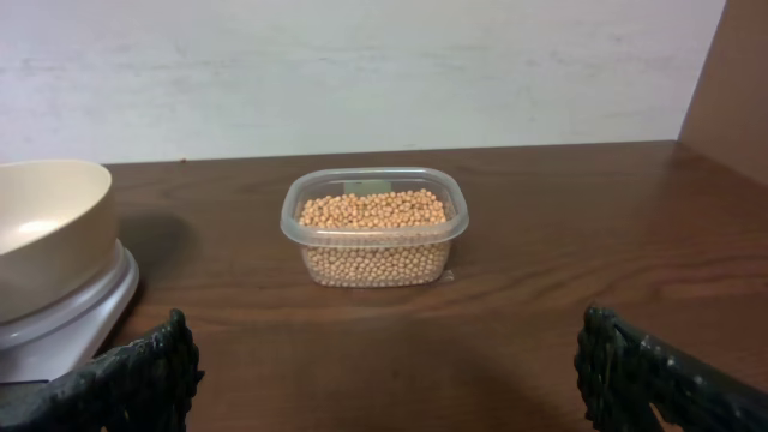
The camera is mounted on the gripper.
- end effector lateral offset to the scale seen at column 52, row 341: Left: 0.235 metres.
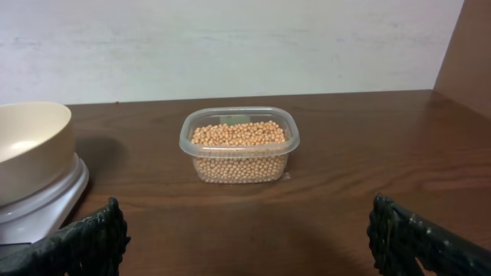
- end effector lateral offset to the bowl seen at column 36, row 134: Left: 0.297 metres.
